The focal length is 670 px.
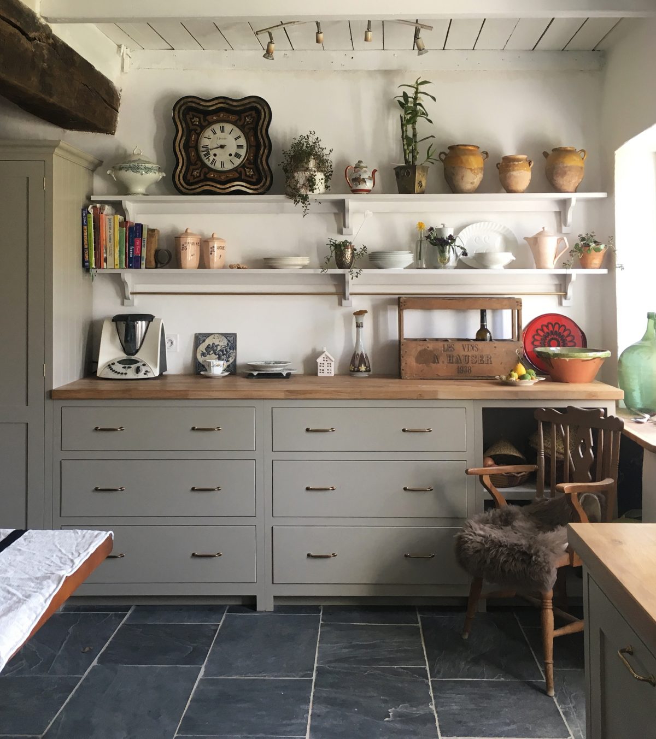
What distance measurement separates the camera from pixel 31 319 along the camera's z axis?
2.86 metres

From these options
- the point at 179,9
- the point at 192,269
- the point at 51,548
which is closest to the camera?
the point at 51,548

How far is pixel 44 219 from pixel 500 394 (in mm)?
2050

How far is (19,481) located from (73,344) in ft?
2.13

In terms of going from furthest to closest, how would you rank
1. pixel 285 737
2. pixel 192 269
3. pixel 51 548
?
pixel 192 269 > pixel 285 737 > pixel 51 548

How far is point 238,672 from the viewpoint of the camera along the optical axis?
2.36 meters

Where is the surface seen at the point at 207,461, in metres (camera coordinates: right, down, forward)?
(-0.51, 0.39, 2.83)

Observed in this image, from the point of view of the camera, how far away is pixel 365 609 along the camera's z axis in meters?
2.87

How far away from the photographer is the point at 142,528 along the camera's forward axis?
9.34ft

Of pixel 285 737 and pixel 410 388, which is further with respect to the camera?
pixel 410 388

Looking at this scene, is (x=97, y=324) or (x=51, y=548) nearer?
(x=51, y=548)

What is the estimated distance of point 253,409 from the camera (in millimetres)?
2807

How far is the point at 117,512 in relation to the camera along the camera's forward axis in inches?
112

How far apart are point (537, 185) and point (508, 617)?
2017mm

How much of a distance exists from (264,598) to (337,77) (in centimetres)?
246

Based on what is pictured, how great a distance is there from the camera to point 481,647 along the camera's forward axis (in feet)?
8.32

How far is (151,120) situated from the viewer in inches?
131

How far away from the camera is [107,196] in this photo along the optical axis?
10.4 ft

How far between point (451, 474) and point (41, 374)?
1.78 m

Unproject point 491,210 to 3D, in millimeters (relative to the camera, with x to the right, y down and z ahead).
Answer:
(796, -778, 3283)

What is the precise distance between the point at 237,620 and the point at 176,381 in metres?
1.07

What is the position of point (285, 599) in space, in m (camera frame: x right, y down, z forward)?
(-0.19, 1.00, 2.91)
